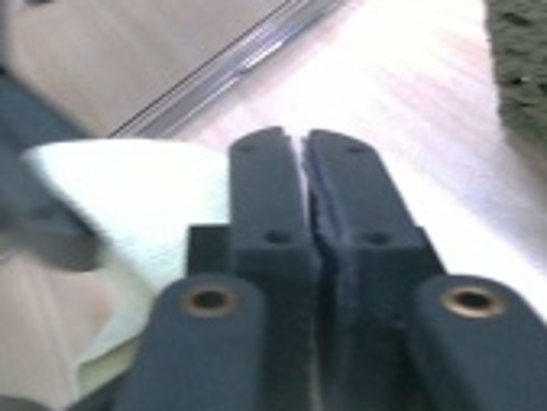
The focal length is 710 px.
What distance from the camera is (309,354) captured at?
8.3 centimetres

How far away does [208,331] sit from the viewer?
0.216ft

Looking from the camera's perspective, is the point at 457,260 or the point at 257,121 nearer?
the point at 457,260

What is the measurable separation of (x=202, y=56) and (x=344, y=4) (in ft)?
0.191

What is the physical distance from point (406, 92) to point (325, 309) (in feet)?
0.509

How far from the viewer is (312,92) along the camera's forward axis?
24.2cm

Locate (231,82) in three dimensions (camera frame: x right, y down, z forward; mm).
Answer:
(-16, -46, 258)

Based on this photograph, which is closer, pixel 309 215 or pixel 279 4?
pixel 309 215

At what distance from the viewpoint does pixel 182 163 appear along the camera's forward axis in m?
0.118

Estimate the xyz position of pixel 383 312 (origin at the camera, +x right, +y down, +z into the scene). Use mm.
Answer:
(12, 12, 81)

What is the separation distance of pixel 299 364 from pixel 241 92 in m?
0.182

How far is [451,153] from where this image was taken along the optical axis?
0.209 metres

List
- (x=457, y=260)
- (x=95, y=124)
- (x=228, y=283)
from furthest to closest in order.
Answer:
(x=95, y=124) → (x=457, y=260) → (x=228, y=283)

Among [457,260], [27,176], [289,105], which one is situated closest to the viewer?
[27,176]

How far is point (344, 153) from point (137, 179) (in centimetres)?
3.5

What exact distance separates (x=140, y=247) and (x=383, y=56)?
6.04 inches

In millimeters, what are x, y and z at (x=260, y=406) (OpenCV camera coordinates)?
(-1, 17, 61)

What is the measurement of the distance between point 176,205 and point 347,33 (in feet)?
0.517

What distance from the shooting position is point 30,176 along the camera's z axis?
13.1cm

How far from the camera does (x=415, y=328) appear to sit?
2.83 inches

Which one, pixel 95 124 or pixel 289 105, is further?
pixel 95 124

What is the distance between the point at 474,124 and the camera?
212mm

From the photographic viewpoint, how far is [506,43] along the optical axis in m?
0.176
